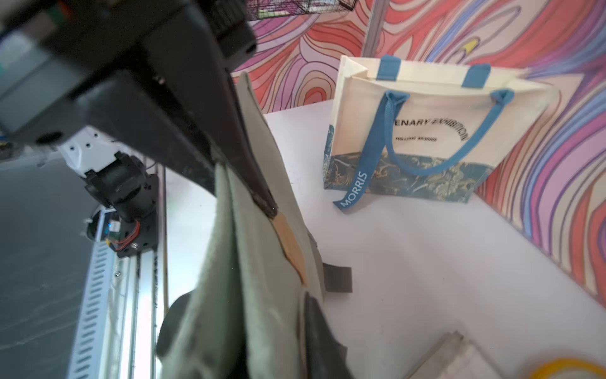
Q1. Am I, at my fingertips, closer than 0.2 meters to the bag at pixel (428, 124)? (Y/N)
A1. N

